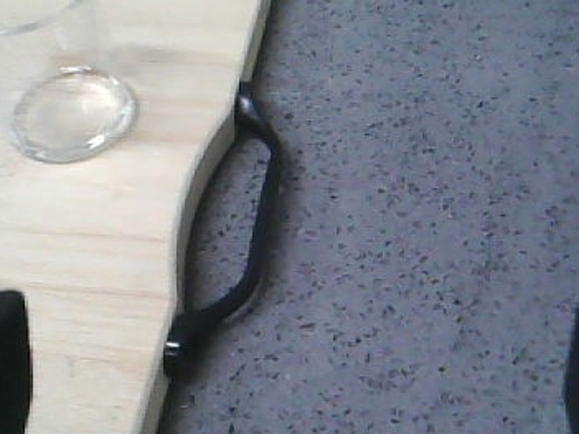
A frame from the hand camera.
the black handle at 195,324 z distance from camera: 9 inches
